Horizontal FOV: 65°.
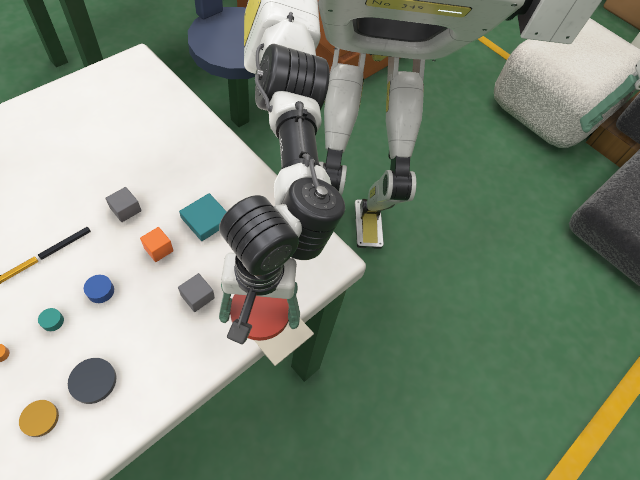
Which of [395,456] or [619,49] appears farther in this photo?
[619,49]

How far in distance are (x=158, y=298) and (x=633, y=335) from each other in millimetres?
1801

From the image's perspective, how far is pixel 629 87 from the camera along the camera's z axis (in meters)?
0.86

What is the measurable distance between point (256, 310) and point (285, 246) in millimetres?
269

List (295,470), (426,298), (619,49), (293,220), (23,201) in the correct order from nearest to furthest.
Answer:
(293,220) → (23,201) → (295,470) → (426,298) → (619,49)

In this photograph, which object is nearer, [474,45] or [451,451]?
[451,451]

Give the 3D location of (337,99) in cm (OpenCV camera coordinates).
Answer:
(5.2, -41.5, 147.6)

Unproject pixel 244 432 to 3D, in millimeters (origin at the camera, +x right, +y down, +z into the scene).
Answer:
(-242, 618, 1603)

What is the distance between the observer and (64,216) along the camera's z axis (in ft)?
3.53

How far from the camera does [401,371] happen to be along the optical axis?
5.763 ft

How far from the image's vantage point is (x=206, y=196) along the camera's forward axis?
110.5 centimetres

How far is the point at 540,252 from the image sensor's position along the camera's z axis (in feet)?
6.80

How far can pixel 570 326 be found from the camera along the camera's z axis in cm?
191.3

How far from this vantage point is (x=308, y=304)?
3.373ft

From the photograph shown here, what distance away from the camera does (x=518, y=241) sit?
6.858 ft

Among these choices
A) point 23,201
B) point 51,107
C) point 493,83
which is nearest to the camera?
point 23,201

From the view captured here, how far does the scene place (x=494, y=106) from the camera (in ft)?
8.19

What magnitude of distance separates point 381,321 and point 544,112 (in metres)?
1.24

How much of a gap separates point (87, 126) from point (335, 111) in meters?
0.68

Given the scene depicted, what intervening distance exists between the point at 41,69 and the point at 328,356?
1.87 metres

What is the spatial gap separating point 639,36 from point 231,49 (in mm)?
2156

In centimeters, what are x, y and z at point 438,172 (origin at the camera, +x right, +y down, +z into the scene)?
(53.1, -30.3, 223.9)

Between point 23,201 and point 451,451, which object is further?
point 451,451
